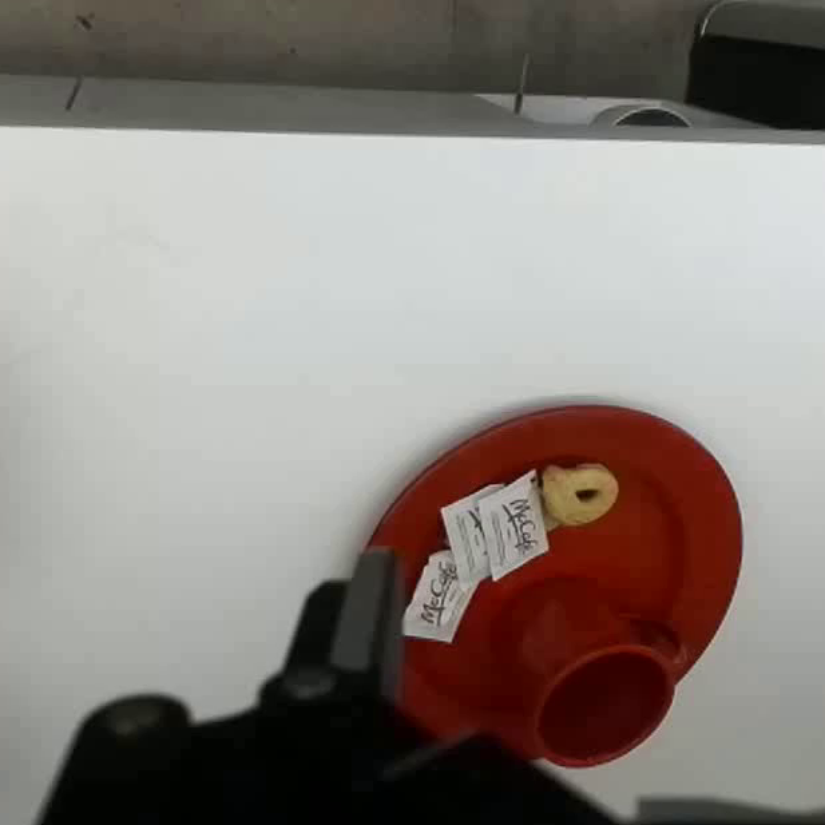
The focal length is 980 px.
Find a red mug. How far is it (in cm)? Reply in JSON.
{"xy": [595, 670], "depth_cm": 59.7}
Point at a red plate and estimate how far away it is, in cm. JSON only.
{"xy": [649, 559], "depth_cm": 62.6}
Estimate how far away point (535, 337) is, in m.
0.540
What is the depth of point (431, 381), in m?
0.533
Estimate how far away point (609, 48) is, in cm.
131.7
